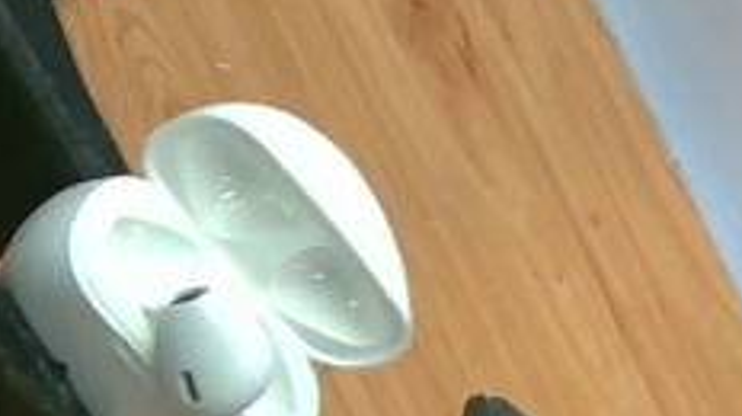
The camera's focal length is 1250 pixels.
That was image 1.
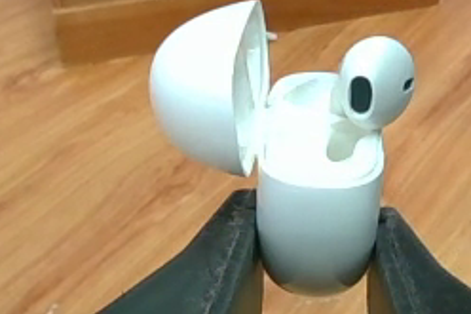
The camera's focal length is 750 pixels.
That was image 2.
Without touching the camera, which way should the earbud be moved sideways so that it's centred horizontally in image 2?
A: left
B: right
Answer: A
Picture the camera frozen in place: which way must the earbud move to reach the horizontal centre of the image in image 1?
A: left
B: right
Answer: B
